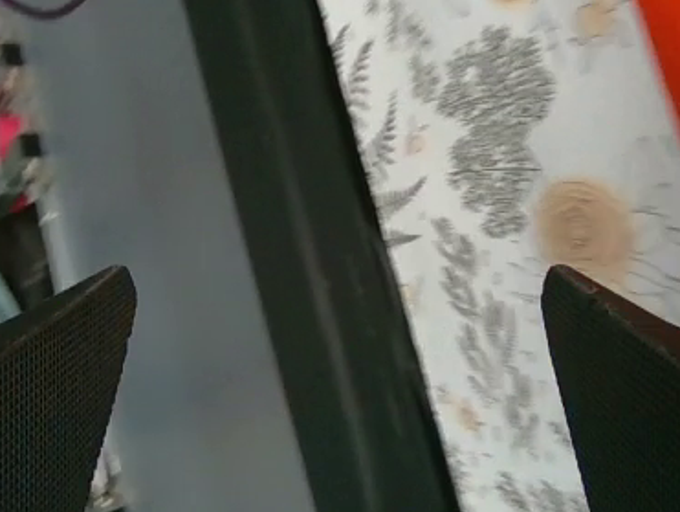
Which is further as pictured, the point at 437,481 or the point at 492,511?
the point at 437,481

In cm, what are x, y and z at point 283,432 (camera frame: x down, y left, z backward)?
(11.2, 3.6, -47.5)

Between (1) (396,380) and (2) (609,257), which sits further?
(1) (396,380)

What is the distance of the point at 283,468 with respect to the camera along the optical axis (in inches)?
19.05

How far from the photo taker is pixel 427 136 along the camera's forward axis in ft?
1.056

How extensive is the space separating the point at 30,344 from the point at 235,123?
1.185 feet

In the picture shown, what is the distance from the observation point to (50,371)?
0.357 feet

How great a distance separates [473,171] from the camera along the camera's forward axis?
304 millimetres

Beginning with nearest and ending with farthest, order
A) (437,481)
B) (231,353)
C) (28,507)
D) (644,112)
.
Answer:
(28,507)
(644,112)
(437,481)
(231,353)

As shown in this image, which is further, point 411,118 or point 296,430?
point 296,430

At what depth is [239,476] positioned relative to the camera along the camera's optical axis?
0.539 m

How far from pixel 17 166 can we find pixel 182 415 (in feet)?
1.279

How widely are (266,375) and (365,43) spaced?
234mm

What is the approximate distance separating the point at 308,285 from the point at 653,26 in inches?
10.23

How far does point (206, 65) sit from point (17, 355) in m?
0.396

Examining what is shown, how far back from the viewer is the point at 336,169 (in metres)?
0.379

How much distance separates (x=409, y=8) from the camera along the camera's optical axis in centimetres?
31.4

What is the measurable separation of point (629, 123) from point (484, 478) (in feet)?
0.577

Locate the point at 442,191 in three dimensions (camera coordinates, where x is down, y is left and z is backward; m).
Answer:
(-0.029, -0.046, -0.321)

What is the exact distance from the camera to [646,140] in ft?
0.791

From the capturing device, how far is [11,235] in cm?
97.2

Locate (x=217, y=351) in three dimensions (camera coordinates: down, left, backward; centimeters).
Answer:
(6.8, 8.9, -53.0)

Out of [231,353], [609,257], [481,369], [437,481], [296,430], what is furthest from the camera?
[231,353]
